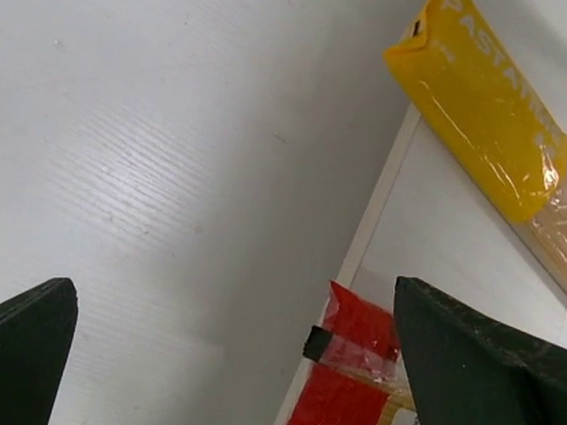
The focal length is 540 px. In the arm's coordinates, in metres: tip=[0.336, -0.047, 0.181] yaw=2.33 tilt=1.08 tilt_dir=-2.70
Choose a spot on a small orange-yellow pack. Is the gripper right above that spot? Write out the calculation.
Small orange-yellow pack: at (450, 64)
Where the gripper would land: (90, 287)
Error right in the picture ≈ 0.188 m
Error up in the picture ≈ 0.131 m
Picture right, in the arm's axes = (cos(yaw), sin(yaw)) = (cos(2.33), sin(2.33)) = (-0.688, 0.725)
Picture up, in the arm's axes = (-sin(yaw), cos(yaw)) = (-0.725, -0.688)
Move = error right · picture right + error up · picture up = 0.188 · (-0.688, 0.725) + 0.131 · (-0.725, -0.688) = (-0.224, 0.046) m
Target = tip + move = (0.336, -0.047) + (-0.224, 0.046) = (0.112, -0.001) m
Distance to move = √((-0.224)² + 0.046²) = 0.229 m
Lined up (within 0.02 m)? 0.229 ≥ 0.02, so no
